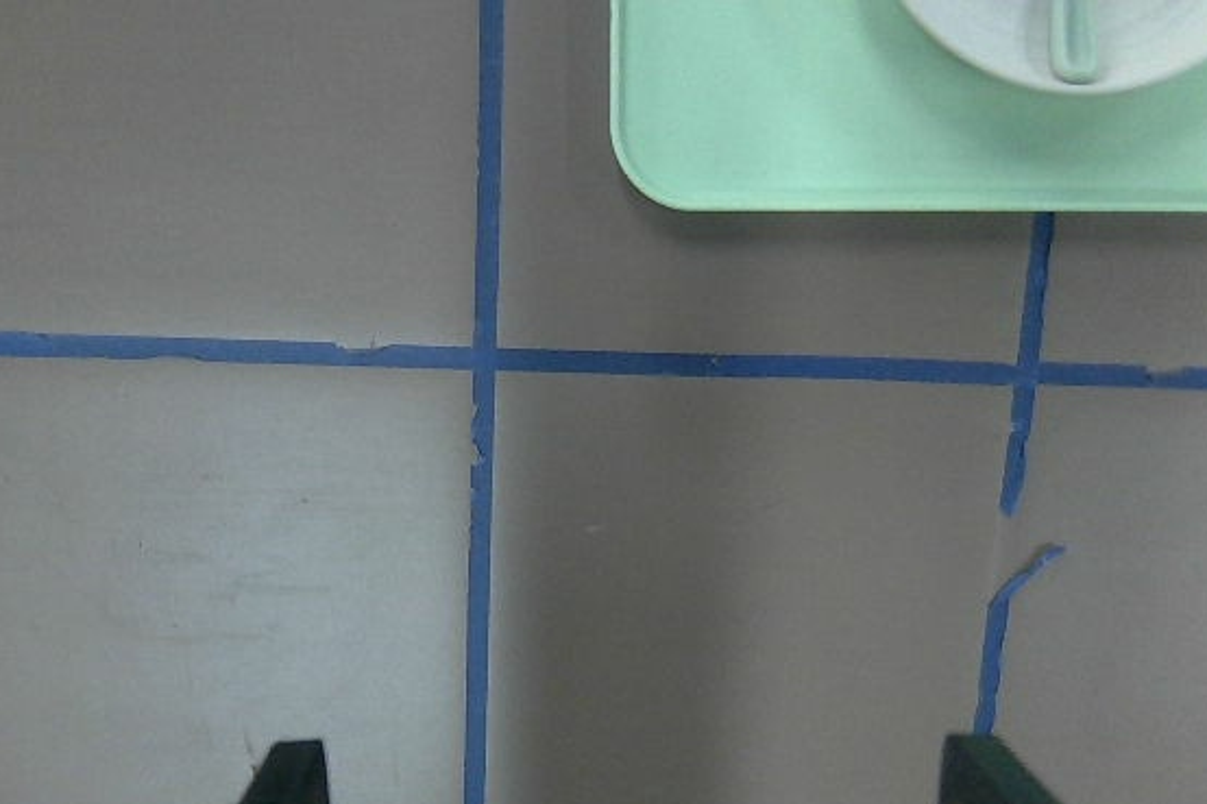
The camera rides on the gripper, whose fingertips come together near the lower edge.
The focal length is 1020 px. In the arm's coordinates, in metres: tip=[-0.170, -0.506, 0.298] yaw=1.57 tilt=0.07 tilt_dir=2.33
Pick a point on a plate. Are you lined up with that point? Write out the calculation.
Plate: at (1153, 42)
Where the gripper would land: (565, 500)
Error right in the image ≈ 0.240 m
Error up in the image ≈ 0.185 m
Image right, in the arm's axes = (cos(yaw), sin(yaw)) = (cos(1.57), sin(1.57)) = (0.001, 1.000)
Image up, in the arm's axes = (-sin(yaw), cos(yaw)) = (-1.000, 0.001)
Move = error right * image right + error up * image up = 0.240 * (0.001, 1.000) + 0.185 * (-1.000, 0.001) = (-0.185, 0.240) m
New position = tip + move = (-0.170, -0.506) + (-0.185, 0.240) = (-0.355, -0.266) m
Distance to move = sqrt((-0.185)^2 + 0.240^2) = 0.303 m
Lined up (within 0.02 m)? 0.303 >= 0.02, so no
